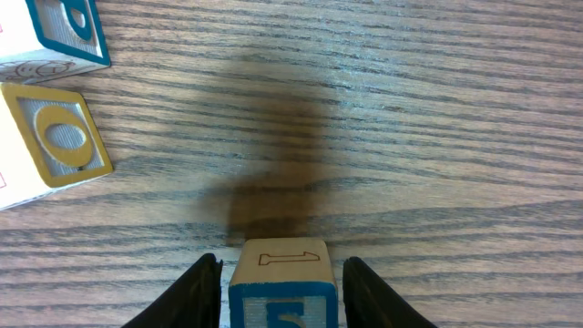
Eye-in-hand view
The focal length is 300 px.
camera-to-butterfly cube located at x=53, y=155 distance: 8.2 centimetres
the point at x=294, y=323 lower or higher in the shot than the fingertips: Lower
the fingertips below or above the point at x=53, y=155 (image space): Below
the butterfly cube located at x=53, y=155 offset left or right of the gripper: 6.6 centimetres left
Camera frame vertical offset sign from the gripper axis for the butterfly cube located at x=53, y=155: Up
